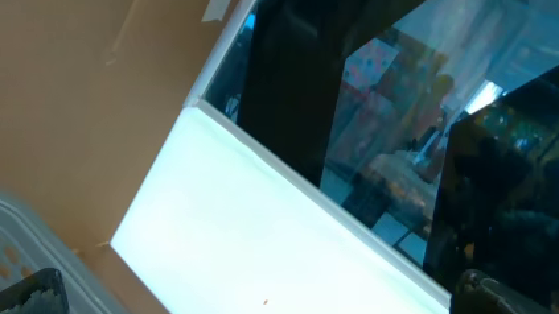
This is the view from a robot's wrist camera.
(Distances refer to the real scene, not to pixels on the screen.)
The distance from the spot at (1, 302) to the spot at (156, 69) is 671 millimetres.
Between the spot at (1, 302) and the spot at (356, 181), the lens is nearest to the spot at (1, 302).
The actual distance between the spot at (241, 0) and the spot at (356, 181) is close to 381 millimetres.
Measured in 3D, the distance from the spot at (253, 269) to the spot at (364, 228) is 215 millimetres.
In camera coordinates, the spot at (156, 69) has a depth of 703 millimetres.
